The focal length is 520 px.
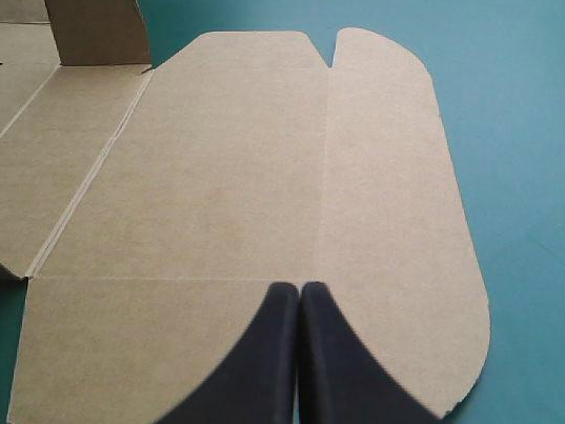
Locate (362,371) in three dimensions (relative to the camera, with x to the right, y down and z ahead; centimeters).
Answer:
(1.3, 2.5, 8.3)

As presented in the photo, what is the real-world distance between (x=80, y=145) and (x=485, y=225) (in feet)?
0.869

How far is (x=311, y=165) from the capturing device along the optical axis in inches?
13.02

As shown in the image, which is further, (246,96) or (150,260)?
(246,96)

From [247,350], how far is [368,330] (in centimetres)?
16.7

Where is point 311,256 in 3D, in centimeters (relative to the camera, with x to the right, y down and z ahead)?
(1.6, 2.3, 27.8)

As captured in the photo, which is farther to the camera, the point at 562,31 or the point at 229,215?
the point at 562,31

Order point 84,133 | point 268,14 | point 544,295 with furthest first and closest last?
point 268,14
point 84,133
point 544,295

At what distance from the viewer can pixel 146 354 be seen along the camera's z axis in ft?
0.789

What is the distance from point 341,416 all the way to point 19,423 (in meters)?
0.199

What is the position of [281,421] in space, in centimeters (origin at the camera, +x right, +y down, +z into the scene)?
(0.0, 2.7, 6.9)

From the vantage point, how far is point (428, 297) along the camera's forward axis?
0.853ft

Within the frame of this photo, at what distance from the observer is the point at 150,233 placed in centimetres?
29.4

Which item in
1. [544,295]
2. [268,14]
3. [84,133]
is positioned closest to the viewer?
[544,295]

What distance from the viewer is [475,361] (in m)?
0.238

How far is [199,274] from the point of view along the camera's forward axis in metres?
0.272

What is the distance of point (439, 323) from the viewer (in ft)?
0.820

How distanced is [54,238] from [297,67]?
0.230 m

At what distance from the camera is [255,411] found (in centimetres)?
7.1

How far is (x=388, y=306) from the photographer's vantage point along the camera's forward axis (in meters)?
0.256

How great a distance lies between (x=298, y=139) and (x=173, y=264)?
0.127 metres

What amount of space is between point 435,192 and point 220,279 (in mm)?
139

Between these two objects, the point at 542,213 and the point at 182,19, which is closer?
the point at 542,213
